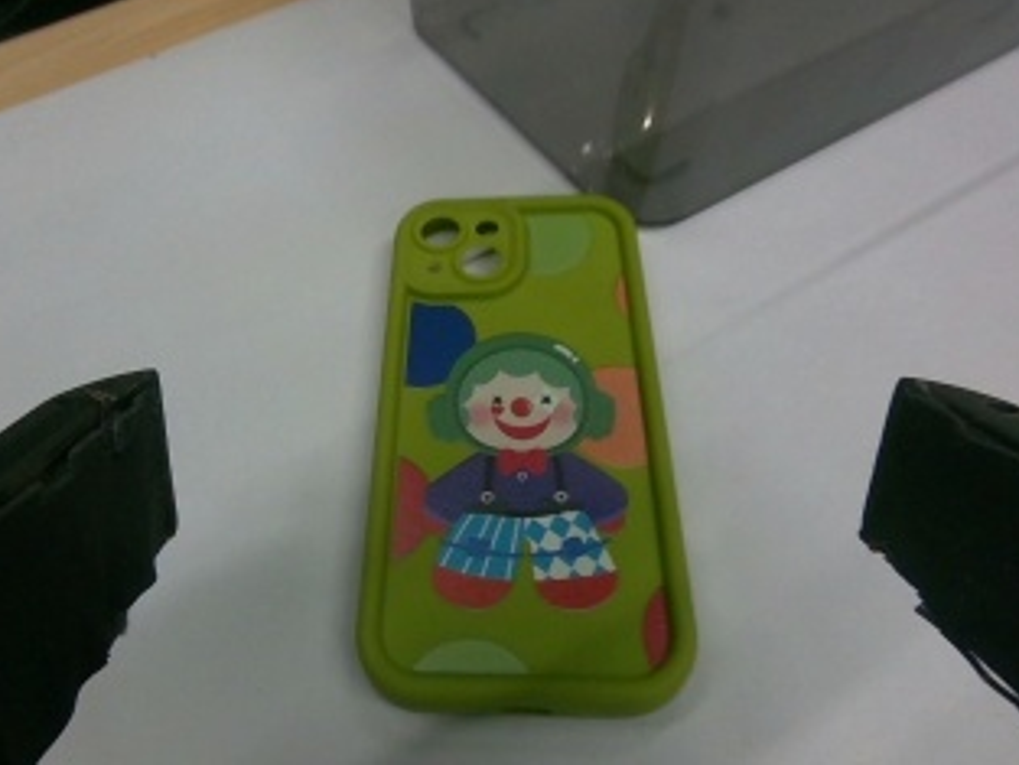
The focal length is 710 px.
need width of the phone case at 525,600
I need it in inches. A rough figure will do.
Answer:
about 3 inches
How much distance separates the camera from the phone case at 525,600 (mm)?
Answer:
about 161 millimeters
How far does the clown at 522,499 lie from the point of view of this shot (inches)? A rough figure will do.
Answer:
about 7 inches
